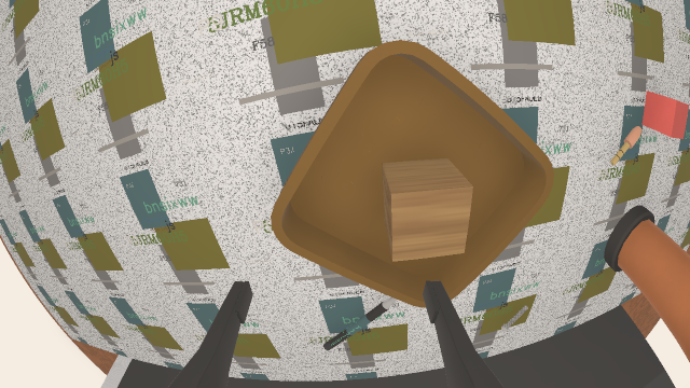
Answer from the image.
For this image, determine the depth of the pen at column 359, row 323. Answer: 265 millimetres
Nearer to camera: the bolt at column 506, row 326, or the plug at column 628, row 143? Answer: the plug
Estimate depth: the tray at column 404, row 132. Answer: 185 millimetres
Tell me the distance from the camera to the block at column 426, row 208. Answer: 156 millimetres
Check which of pixel column 526, row 83 and pixel column 335, row 349 is farther from the camera. Answer: pixel column 335, row 349
Could you tell me how far apart the tray at column 404, row 132 and the block at column 426, row 208 really are? Answer: 58 millimetres
